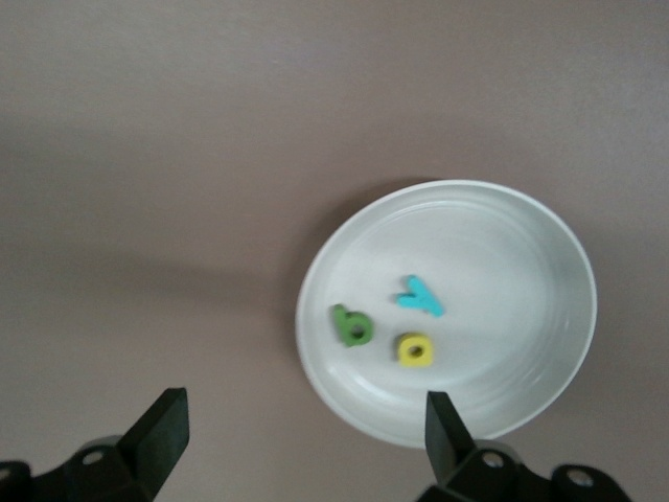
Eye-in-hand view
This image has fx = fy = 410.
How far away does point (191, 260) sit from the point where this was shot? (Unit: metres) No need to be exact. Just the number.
0.29
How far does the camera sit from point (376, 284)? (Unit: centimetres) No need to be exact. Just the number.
28
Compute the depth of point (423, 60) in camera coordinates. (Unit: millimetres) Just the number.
244
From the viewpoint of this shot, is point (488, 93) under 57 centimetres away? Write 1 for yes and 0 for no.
1
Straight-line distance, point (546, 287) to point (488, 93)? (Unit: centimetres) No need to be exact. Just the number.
13
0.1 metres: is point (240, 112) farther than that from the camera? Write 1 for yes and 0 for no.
1
